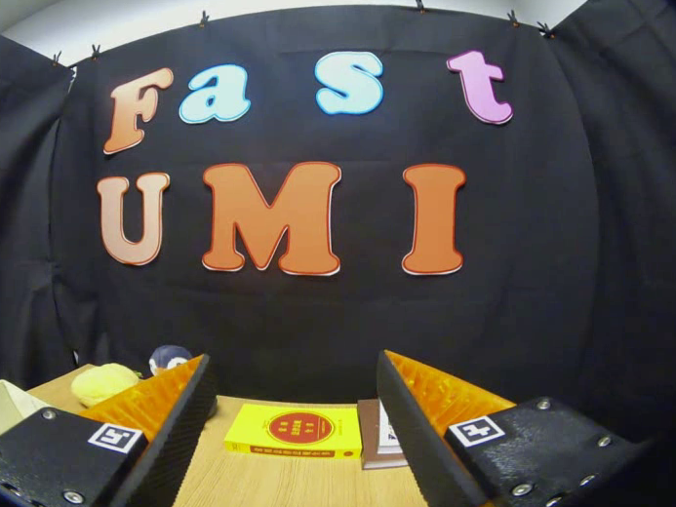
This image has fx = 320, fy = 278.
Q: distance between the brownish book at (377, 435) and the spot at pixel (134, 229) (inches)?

35.4

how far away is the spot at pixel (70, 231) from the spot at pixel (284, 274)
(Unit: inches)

32.2

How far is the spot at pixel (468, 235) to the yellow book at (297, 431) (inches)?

25.1

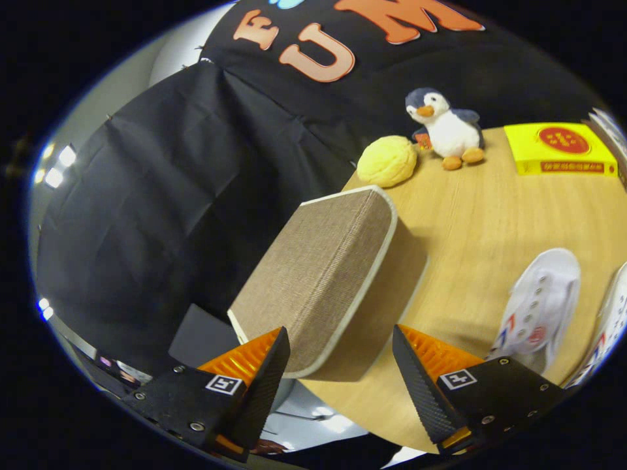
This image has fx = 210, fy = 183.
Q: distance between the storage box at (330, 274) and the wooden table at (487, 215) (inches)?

11.8

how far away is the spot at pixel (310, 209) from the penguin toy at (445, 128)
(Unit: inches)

14.4

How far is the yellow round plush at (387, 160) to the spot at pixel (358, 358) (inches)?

19.0

